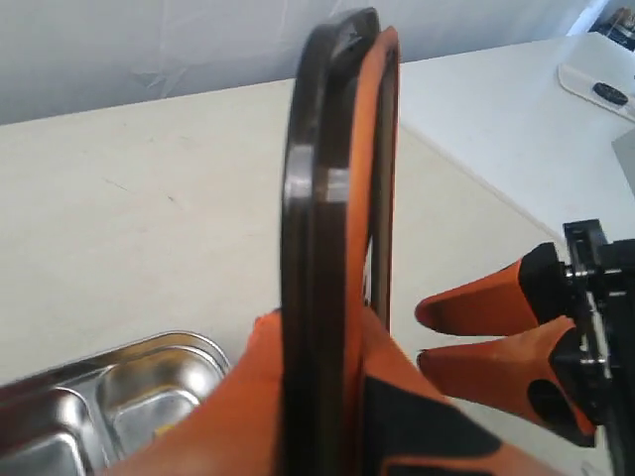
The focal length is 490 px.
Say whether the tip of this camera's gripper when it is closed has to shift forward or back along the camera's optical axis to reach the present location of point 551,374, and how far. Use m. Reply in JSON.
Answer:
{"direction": "forward", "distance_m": 0.068}

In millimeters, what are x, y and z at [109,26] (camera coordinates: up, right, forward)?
(241, -262, 626)

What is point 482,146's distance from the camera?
883mm

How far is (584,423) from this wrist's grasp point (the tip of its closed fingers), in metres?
0.128

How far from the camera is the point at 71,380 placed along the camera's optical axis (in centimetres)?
32.6

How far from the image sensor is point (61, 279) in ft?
1.433

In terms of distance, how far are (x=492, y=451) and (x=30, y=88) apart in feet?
2.268

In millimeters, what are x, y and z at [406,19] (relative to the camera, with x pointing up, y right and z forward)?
(416, 191, 1040)

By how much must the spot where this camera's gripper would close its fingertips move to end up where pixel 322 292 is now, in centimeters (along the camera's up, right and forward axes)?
(2.0, -0.1, -4.3)

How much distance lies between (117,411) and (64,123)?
37.6 cm

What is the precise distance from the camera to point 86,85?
2.163ft

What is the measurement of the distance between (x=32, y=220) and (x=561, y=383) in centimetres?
46.8

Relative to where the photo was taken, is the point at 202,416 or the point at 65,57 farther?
the point at 65,57

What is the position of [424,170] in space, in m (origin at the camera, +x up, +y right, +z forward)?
(0.072, 0.169, 0.763)

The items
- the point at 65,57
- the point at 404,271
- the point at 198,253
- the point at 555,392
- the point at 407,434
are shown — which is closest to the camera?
the point at 407,434

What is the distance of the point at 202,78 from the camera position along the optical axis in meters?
0.789

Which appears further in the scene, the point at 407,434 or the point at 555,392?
the point at 555,392

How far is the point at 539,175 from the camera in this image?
86.3 cm

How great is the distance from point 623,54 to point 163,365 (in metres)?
2.009

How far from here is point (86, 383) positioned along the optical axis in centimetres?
33.0

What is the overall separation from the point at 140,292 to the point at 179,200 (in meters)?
0.134

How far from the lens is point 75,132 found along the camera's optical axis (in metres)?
0.587

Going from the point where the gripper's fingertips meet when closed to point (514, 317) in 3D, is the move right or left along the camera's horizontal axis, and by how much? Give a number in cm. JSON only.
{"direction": "right", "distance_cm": 10.0}

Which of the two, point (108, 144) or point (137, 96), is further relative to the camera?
point (137, 96)

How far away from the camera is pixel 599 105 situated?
1.243m

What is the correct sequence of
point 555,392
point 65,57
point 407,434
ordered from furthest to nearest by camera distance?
1. point 65,57
2. point 555,392
3. point 407,434

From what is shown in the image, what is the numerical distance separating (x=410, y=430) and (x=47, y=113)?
704 millimetres
